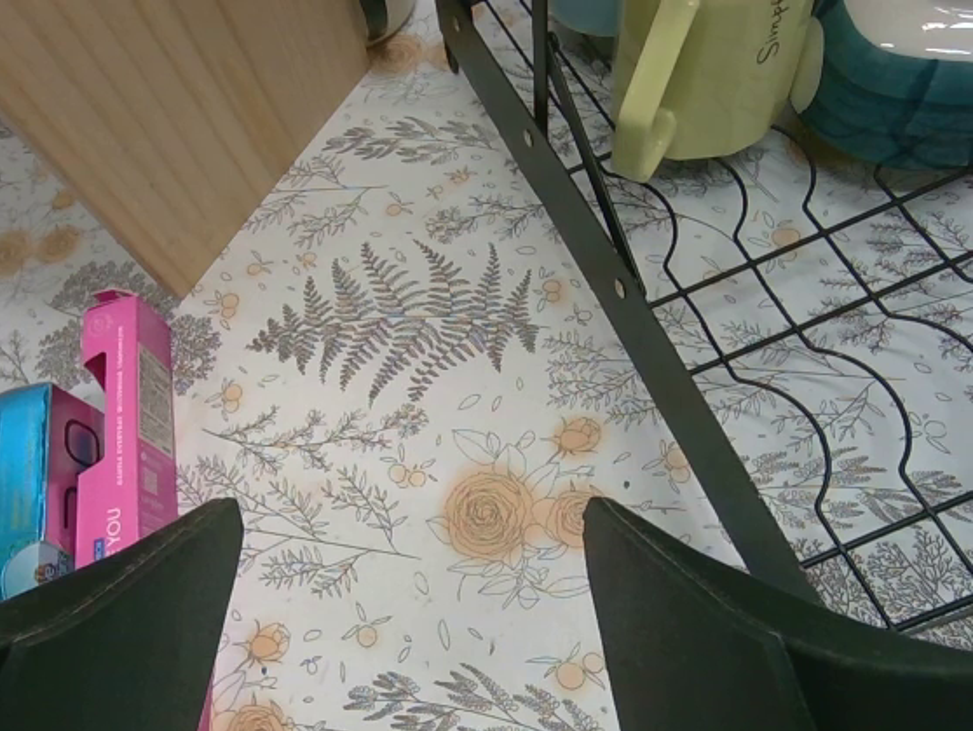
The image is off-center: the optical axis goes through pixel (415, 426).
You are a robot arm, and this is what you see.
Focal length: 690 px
Determine where the cream mug lies with respect to the gripper's fingertips, reporting x, y, z in cm with camera axes x forward, y right, z down.
(14.2, 12.6, -16.9)
